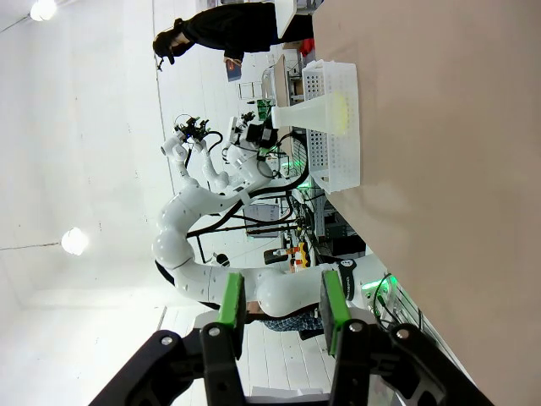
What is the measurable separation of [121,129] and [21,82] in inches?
83.62

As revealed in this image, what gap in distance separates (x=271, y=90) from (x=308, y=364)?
7.913 feet

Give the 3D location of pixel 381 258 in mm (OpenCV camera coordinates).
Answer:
(222, 103, 589)

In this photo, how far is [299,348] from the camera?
9.241 feet

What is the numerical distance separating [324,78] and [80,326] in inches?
164.46

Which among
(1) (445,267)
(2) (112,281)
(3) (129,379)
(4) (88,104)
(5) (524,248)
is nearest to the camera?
(3) (129,379)

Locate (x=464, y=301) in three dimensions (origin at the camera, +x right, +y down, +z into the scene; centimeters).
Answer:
(24.0, 11.8, 31.7)

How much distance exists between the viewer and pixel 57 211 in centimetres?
423.7

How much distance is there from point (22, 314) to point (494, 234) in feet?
17.568

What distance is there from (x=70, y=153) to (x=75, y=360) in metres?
3.079

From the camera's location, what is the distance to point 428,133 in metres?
0.371

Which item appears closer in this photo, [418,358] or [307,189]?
[418,358]

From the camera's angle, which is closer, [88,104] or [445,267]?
[445,267]

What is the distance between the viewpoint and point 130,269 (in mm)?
4588

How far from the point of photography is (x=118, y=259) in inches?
186.36

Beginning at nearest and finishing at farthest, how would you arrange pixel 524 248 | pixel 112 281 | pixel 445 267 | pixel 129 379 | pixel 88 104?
1. pixel 129 379
2. pixel 524 248
3. pixel 445 267
4. pixel 88 104
5. pixel 112 281

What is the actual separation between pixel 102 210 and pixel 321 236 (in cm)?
389.4

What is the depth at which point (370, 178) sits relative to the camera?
23.78 inches

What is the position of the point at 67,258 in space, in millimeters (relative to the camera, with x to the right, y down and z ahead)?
(-3733, 930, 4658)

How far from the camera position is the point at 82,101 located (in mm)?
3857

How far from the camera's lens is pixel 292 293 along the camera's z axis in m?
0.800

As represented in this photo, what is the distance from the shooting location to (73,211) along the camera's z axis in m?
4.316
